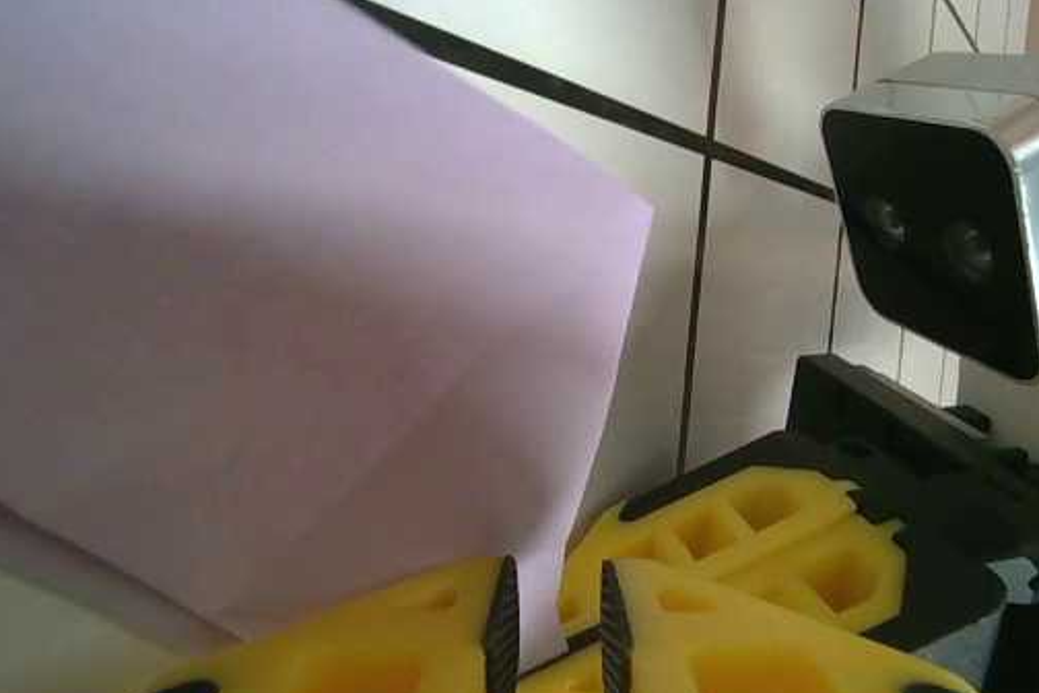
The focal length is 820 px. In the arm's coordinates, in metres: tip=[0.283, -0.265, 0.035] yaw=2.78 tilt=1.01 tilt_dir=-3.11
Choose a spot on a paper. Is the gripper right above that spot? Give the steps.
Paper: pixel (244, 273)
Where the gripper would land: (395, 540)
Error right in the image ≈ -0.022 m
Error up in the image ≈ 0.038 m
Image right, in the arm's axes = (cos(yaw), sin(yaw)) = (cos(2.78), sin(2.78)) = (-0.935, 0.354)
Image up, in the arm's axes = (-sin(yaw), cos(yaw)) = (-0.354, -0.935)
Move = error right * image right + error up * image up = -0.022 * (-0.935, 0.354) + 0.038 * (-0.354, -0.935) = (0.007, -0.043) m
New position = tip + move = (0.283, -0.265) + (0.007, -0.043) = (0.290, -0.308) m
Length of the move = sqrt(0.007^2 + (-0.043)^2) = 0.044 m
Lined up (within 0.02 m)? 0.044 >= 0.02, so no
